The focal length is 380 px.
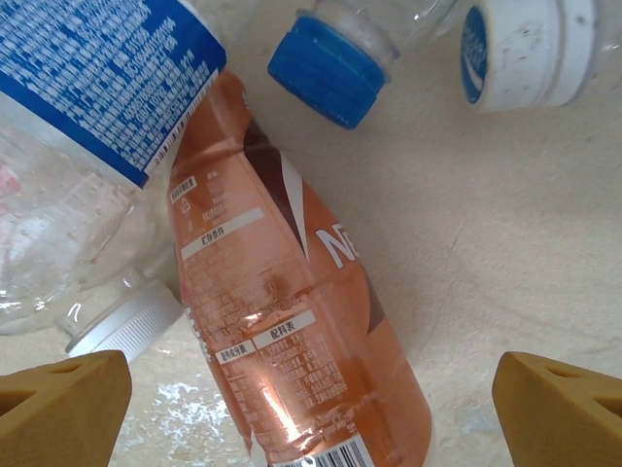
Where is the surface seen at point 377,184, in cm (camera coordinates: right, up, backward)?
(2.6, 1.8, -14.5)

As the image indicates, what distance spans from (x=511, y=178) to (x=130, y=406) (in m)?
0.195

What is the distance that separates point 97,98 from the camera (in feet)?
0.260

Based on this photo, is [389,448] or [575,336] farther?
[575,336]

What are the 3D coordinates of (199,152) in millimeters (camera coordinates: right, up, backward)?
(-31, 22, -109)

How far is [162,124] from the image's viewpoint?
91 mm

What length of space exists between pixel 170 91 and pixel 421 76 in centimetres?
8.9

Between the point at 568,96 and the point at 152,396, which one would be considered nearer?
the point at 568,96

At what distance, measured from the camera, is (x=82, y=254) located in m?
0.095

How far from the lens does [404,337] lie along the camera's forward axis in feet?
0.509

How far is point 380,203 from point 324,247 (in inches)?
1.94

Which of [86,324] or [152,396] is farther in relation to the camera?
[152,396]

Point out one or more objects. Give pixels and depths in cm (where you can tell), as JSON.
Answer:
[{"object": "blue cap", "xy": [329, 68], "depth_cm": 10.0}, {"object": "white cap", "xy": [126, 330], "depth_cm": 13.1}, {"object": "clear blue-labelled bottle", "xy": [87, 107]}]

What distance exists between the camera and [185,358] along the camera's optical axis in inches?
6.81

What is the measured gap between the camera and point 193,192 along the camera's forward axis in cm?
10.8

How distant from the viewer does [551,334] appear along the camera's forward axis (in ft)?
0.477

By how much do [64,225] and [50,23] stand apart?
42 millimetres

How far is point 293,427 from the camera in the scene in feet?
0.328
